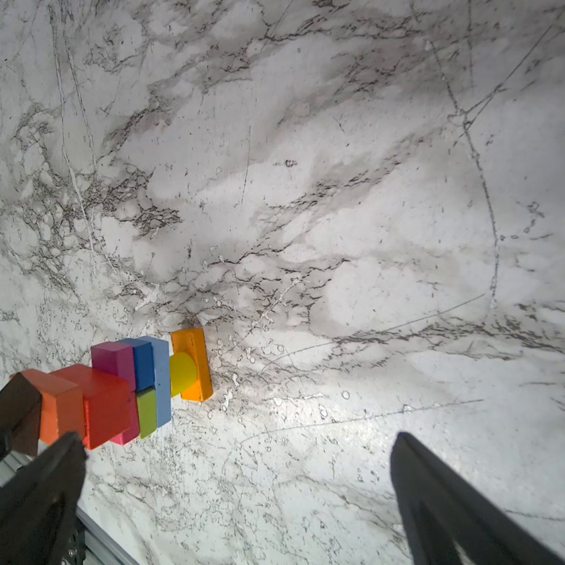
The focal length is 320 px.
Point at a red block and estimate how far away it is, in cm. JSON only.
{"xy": [108, 399], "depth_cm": 19.0}
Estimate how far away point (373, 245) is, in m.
0.196
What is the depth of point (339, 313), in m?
0.212
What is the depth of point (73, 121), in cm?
36.9
